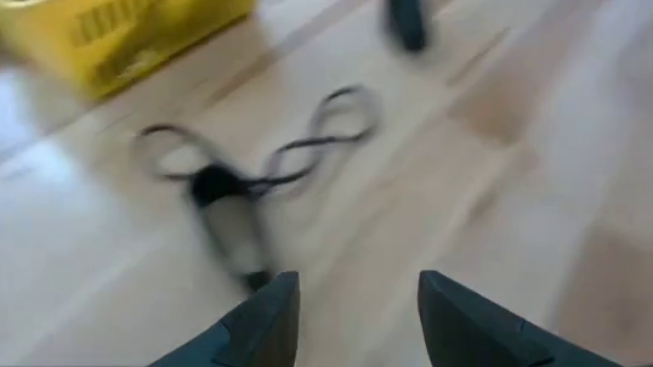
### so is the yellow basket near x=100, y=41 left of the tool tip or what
yes

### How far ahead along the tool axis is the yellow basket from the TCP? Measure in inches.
~3.9 in

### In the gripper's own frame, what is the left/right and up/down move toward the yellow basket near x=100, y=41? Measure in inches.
left 4.5 in and up 2.8 in

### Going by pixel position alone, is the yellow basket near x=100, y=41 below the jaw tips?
no

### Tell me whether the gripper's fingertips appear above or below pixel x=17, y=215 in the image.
below

